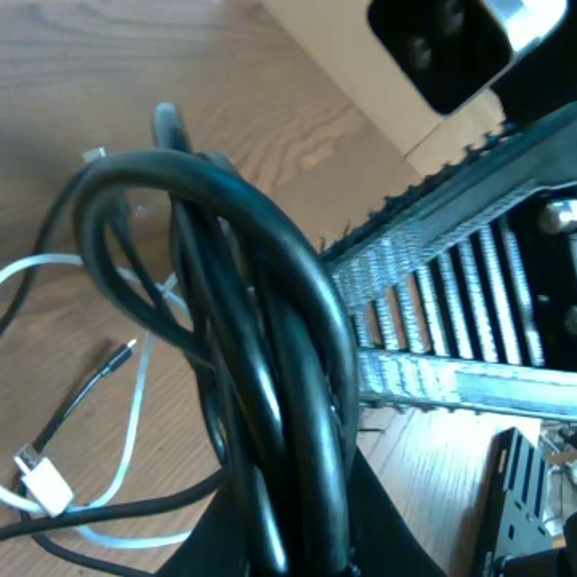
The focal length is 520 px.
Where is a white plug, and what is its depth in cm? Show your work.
Location: (44, 481)
Endpoints: (19, 450), (66, 509)
Apparent span = √((66 − 19)² + (509 − 450)²) = 75 px
True span ≈ 4.3 cm
Depth = focal length × true span / apparent span = 520 × 4.3 / 75 = 29.8 cm
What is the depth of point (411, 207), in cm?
9.7
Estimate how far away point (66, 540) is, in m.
0.285
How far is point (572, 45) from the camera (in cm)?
13.0
